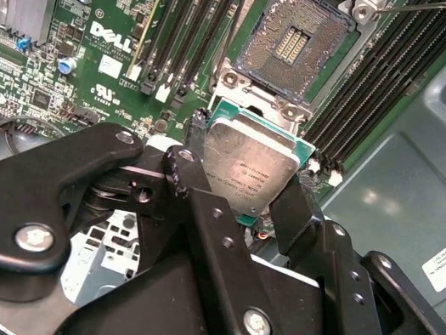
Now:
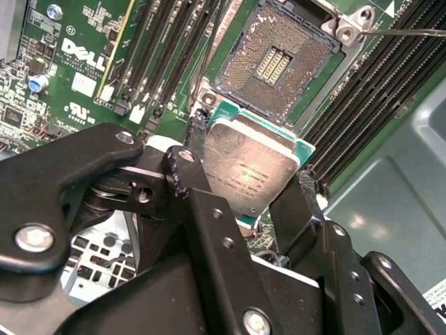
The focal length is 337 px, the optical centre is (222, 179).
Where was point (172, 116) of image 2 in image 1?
[195, 96]
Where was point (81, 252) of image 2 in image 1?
[102, 233]
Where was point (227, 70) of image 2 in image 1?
[248, 50]
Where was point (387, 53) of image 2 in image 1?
[400, 32]
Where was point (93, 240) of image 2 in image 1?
[113, 222]
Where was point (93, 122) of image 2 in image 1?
[117, 103]
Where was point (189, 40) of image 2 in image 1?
[213, 21]
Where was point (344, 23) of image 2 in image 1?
[360, 2]
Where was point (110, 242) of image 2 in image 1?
[129, 224]
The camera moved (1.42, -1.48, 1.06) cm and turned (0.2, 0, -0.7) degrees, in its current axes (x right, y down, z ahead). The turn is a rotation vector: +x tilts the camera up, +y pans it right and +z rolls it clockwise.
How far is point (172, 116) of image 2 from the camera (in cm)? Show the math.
In image 1: (195, 96)
Lens distortion: small
With the camera's turn undone = (195, 96) rotated by (-0.2, 0, 0.7) degrees = (196, 97)
Disparity in x = 196 − 172 = 24 px
Pixels from centre = 196 − 222 = -26 px
Depth = (focal length × move right − pixels from centre × move ahead) / disparity = (337 × 1.42 − (-26) × 1.06) / 24 = (478.54 − (-27.56)) / 24 = 506.1 / 24 = 21.1 cm
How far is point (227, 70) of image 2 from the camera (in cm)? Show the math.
In image 1: (248, 50)
Lens distortion: small
With the camera's turn undone = (248, 50) rotated by (-0.2, 0, 0.7) degrees = (250, 52)
Disparity in x = 250 − 227 = 23 px
Pixels from centre = 250 − 222 = 28 px
Depth = (focal length × move right − pixels from centre × move ahead) / disparity = (337 × 1.42 − 28 × 1.06) / 23 = (478.54 − 29.68) / 23 = 448.86 / 23 = 19.5 cm
